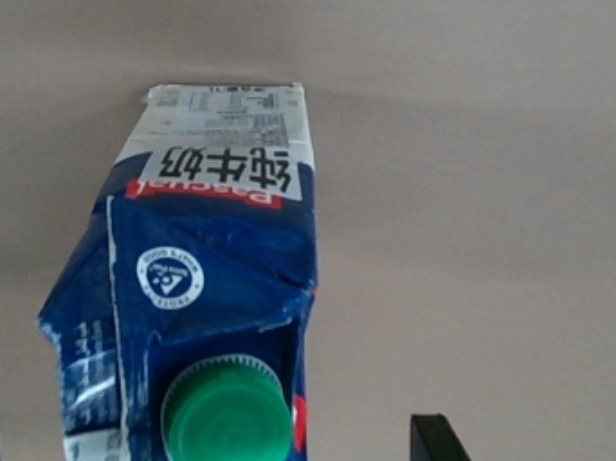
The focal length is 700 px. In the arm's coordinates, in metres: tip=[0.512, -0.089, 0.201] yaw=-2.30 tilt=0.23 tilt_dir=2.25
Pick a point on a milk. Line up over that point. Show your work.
Milk: pixel (208, 281)
Where the gripper would land: (205, 427)
Gap right in the image ≈ -0.001 m
Gap up in the image ≈ 0.028 m
Image right, in the arm's axes = (cos(yaw), sin(yaw)) = (cos(-2.30), sin(-2.30)) = (-0.666, -0.746)
Image up, in the arm's axes = (-sin(yaw), cos(yaw)) = (0.746, -0.666)
Move = gap right · image right + gap up · image up = -0.001 · (-0.666, -0.746) + 0.028 · (0.746, -0.666) = (0.022, -0.018) m
Target = tip + move = (0.512, -0.089) + (0.022, -0.018) = (0.534, -0.107) m
Length of the move = √(0.022² + (-0.018)²) = 0.028 m
Lined up to begin with (within 0.02 m)? 0.028 ≥ 0.02, so no
